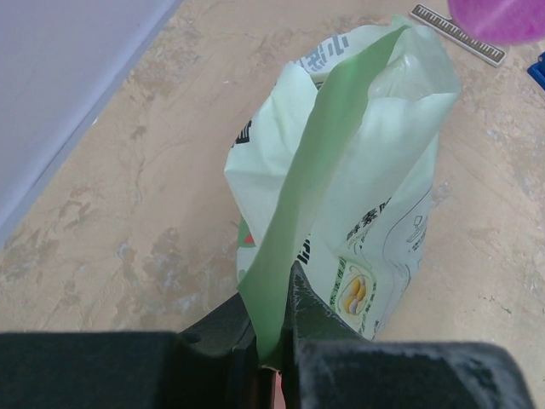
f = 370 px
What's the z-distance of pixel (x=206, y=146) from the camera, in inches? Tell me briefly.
Seen from the camera, pixel (x=206, y=146) lies at a depth of 18.6 inches.

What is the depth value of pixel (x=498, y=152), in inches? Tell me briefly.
Pixel (x=498, y=152) sits 16.5 inches from the camera.

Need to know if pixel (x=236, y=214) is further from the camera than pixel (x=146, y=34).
no

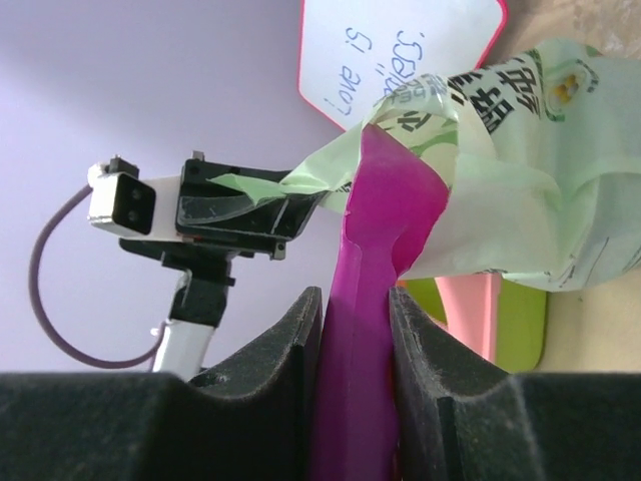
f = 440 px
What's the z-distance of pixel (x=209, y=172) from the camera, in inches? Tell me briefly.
Seen from the camera, pixel (x=209, y=172) lies at a depth of 14.3 inches.

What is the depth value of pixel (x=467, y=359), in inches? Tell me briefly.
Pixel (x=467, y=359) sits 3.2 inches from the camera.

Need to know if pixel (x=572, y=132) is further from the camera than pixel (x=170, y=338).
no

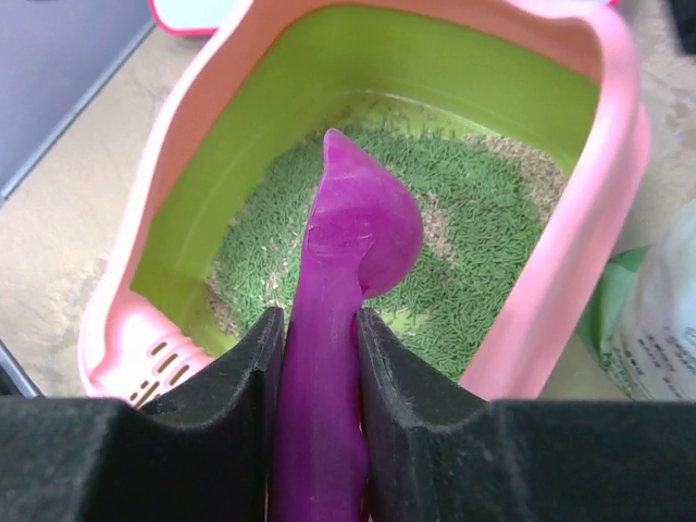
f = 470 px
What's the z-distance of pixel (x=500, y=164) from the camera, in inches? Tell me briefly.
Seen from the camera, pixel (x=500, y=164) lies at a depth of 14.8 inches.

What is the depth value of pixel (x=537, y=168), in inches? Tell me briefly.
Pixel (x=537, y=168) sits 14.6 inches from the camera.

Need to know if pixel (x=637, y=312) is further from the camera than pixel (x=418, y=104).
no

